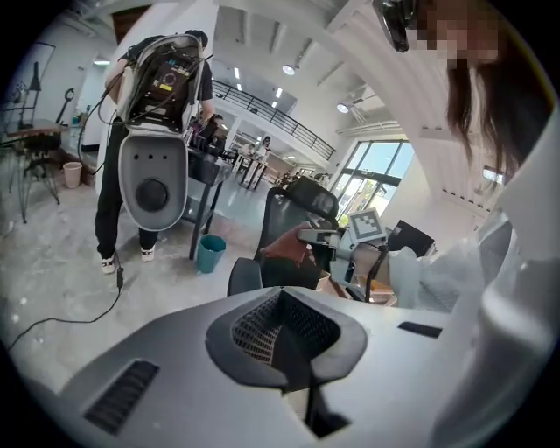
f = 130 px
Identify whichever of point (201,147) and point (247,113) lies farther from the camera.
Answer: point (247,113)
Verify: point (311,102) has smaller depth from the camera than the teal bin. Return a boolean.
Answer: false
